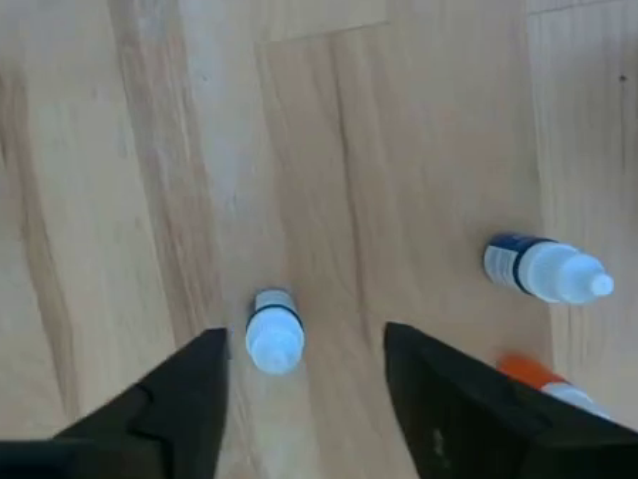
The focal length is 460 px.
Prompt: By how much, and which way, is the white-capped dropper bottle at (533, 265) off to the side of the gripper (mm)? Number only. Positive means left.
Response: -69

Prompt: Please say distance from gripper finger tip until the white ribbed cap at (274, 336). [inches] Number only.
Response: 0.6

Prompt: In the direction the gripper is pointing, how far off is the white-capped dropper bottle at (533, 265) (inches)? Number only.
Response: 1.1

